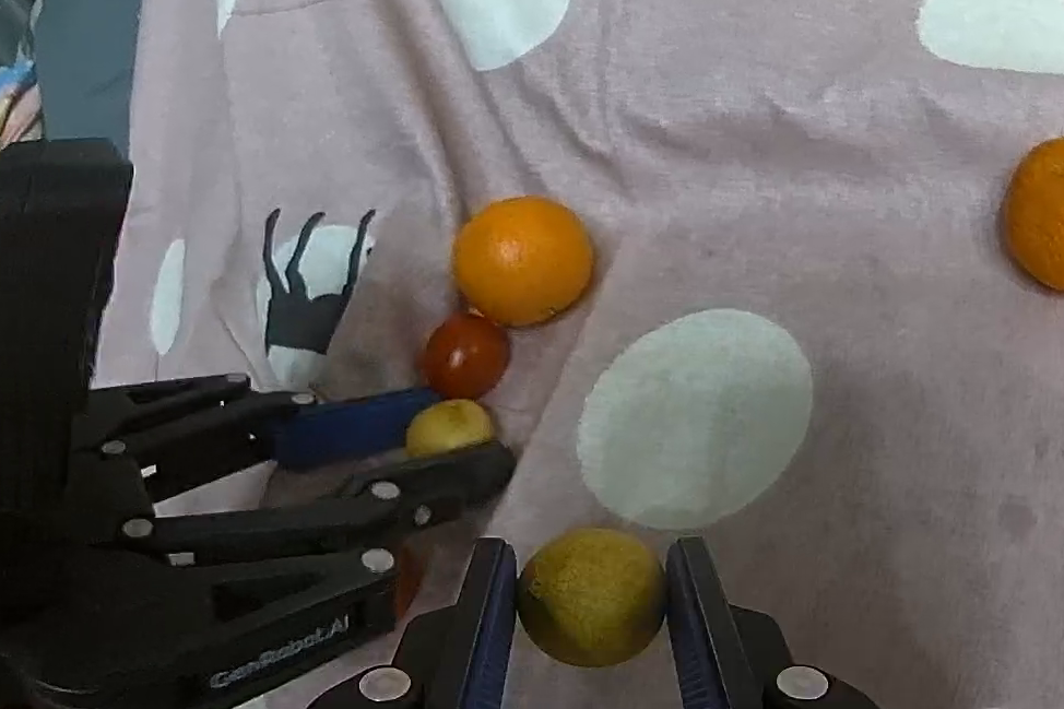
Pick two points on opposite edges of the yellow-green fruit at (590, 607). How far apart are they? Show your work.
Actual size ~ 2.3 cm
Opposite edges: (585, 665), (599, 529)
Apparent size = sqrt((599 - 585)**2 + (665 - 529)**2) = 137 px
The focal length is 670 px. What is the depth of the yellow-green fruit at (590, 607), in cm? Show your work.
Distance from the camera = focal length * actual size / apparent size = 670 * 2.3 / 137 = 11.2 cm
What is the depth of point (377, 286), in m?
0.221
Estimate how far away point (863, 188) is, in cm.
18.9
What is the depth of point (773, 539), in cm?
15.0
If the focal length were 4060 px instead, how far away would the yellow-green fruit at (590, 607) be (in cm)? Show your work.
Distance from the camera = focal length * actual size / apparent size = 4060 * 2.3 / 137 = 68.2 cm
